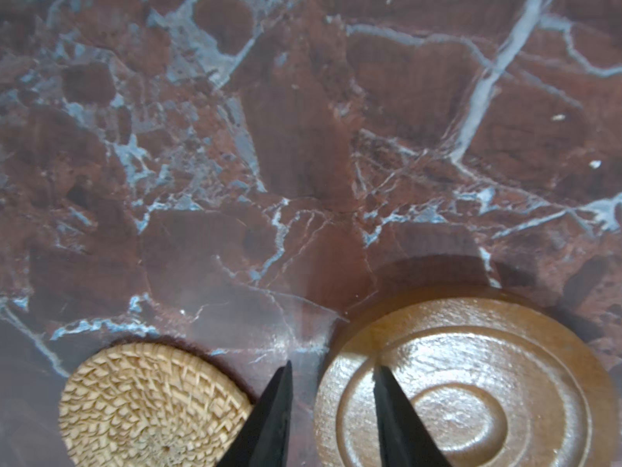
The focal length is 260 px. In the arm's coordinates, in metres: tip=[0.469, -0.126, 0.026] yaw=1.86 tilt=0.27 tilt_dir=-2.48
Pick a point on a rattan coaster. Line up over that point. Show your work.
Rattan coaster: pixel (151, 404)
Spot straight below the gripper: (332, 374)
Gap right in the image: about -0.083 m
Gap up in the image: about -0.026 m
Image right, in the arm's axes = (cos(yaw), sin(yaw)) = (cos(1.86), sin(1.86)) = (-0.285, 0.958)
Image up, in the arm's axes = (-sin(yaw), cos(yaw)) = (-0.958, -0.285)
Move = gap right * image right + gap up * image up = -0.083 * (-0.285, 0.958) + (-0.026) * (-0.958, -0.285) = (0.049, -0.072) m
New position = tip + move = (0.469, -0.126) + (0.049, -0.072) = (0.518, -0.198) m
Length of the move = sqrt(0.049^2 + (-0.072)^2) = 0.087 m
Lined up already (within 0.02 m)? 0.087 >= 0.02, so no
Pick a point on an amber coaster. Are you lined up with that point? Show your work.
Amber coaster: pixel (466, 384)
Spot straight below the gripper: (332, 374)
Gap right in the image: about 0.049 m
Gap up in the image: about -0.001 m
Image right, in the arm's axes = (cos(yaw), sin(yaw)) = (cos(1.86), sin(1.86)) = (-0.285, 0.958)
Image up, in the arm's axes = (-sin(yaw), cos(yaw)) = (-0.958, -0.285)
Move = gap right * image right + gap up * image up = 0.049 * (-0.285, 0.958) + (-0.001) * (-0.958, -0.285) = (-0.013, 0.047) m
New position = tip + move = (0.469, -0.126) + (-0.013, 0.047) = (0.456, -0.079) m
Length of the move = sqrt((-0.013)^2 + 0.047^2) = 0.049 m
Lined up (within 0.02 m)? 0.049 >= 0.02, so no
